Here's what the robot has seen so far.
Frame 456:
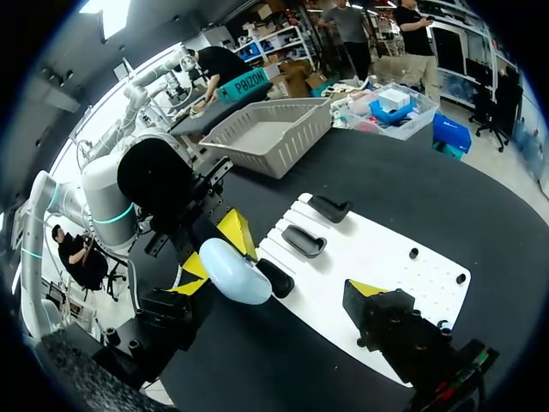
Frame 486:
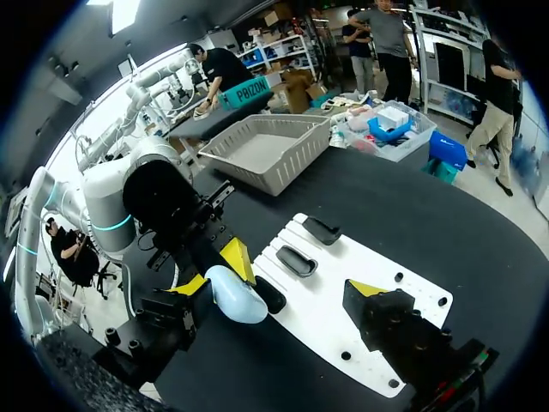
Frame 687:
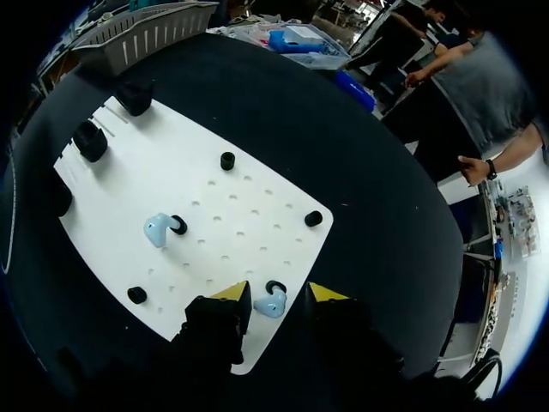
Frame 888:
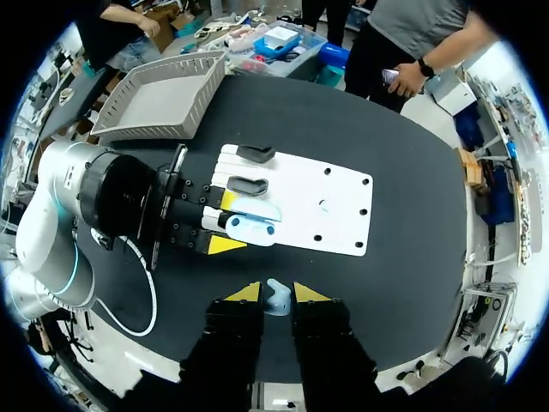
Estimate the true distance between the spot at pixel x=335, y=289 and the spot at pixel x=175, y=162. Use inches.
Roughly 12.5 inches
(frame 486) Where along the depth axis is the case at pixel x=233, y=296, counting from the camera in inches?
Roughly 4.3 inches
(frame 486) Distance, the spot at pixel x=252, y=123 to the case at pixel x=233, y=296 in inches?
Roughly 24.8 inches
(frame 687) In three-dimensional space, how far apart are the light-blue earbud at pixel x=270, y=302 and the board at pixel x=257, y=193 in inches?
Roughly 3.2 inches
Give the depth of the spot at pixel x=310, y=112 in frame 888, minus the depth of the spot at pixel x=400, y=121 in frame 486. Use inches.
-5.9 inches
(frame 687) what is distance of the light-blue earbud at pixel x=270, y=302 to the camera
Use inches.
Roughly 3.6 inches
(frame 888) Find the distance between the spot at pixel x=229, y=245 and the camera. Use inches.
Roughly 6.6 inches
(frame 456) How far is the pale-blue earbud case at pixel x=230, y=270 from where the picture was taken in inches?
Roughly 3.8 inches
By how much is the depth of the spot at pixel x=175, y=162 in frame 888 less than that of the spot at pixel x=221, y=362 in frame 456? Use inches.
1.1 inches
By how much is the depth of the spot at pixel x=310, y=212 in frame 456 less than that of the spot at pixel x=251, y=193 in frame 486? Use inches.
5.3 inches
